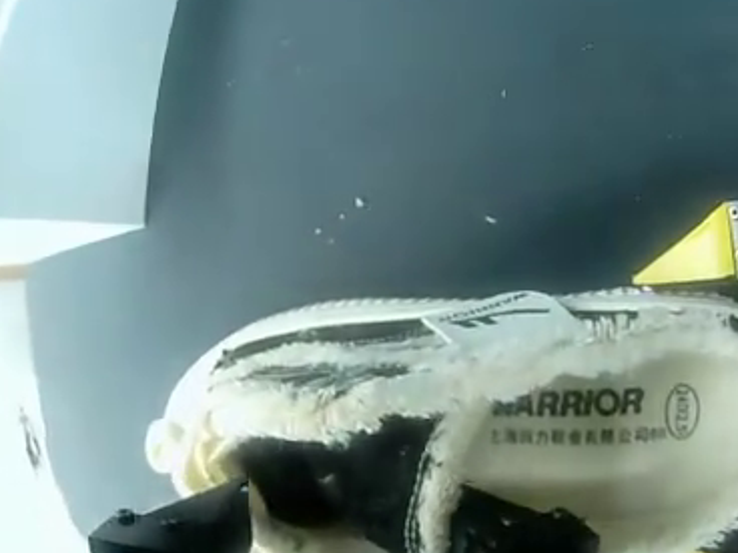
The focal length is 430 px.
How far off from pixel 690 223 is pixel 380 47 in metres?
0.15

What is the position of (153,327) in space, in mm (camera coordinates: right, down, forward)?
(-153, 33, 272)

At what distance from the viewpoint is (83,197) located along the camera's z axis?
0.765 feet

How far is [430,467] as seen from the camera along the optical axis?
0.09m

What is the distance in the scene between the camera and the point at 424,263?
17.1cm

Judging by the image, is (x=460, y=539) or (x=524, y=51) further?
(x=524, y=51)

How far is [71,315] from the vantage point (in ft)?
1.20

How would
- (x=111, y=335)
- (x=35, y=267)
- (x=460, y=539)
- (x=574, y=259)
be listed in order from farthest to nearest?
(x=35, y=267) > (x=111, y=335) > (x=574, y=259) > (x=460, y=539)

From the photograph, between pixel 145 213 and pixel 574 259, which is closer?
pixel 574 259

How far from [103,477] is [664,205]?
496mm

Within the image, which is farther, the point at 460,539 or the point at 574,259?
the point at 574,259

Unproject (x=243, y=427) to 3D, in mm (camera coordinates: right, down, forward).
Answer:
(-31, 37, 97)

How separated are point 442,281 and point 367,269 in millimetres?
35

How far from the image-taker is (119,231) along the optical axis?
0.949ft

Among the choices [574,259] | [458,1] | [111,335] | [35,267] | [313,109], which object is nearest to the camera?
[574,259]

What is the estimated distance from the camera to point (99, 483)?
348 millimetres

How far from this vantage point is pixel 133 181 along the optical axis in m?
0.27

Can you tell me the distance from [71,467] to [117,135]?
1.379 feet

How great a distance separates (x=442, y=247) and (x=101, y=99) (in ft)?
0.84

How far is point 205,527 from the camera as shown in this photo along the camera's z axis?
0.07 metres

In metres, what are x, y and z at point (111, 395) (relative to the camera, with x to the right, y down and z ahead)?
(-0.228, 0.100, 0.315)

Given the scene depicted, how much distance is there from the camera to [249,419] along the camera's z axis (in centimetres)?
9.5

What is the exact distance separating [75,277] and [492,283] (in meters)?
0.40
